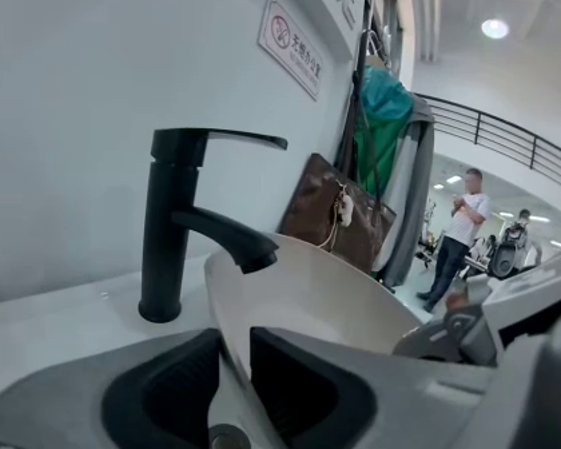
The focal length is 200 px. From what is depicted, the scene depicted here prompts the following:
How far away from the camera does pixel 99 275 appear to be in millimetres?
180

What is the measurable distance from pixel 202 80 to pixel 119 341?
1.037ft

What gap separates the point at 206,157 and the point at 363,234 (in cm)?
47.2

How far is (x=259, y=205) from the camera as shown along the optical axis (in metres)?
0.433

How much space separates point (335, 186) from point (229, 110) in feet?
1.164

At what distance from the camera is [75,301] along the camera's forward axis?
125 millimetres

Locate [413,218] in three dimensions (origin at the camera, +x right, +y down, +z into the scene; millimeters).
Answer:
(494, -25, 714)

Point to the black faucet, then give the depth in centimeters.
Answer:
(172, 227), 13.6 centimeters

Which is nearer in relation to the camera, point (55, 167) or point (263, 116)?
point (55, 167)

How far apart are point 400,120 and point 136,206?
843 millimetres

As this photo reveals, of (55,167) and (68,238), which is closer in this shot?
(55,167)

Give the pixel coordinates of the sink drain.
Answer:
(227, 442)

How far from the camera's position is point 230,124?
0.292 m

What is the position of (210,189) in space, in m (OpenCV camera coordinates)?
(-0.109, -0.057, 0.302)

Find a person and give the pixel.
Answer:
[465, 227]

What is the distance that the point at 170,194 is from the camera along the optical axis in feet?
0.424

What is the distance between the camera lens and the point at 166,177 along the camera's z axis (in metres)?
0.125

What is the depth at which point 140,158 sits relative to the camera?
0.191m

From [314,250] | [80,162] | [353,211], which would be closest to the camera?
[80,162]

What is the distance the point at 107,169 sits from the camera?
161 mm
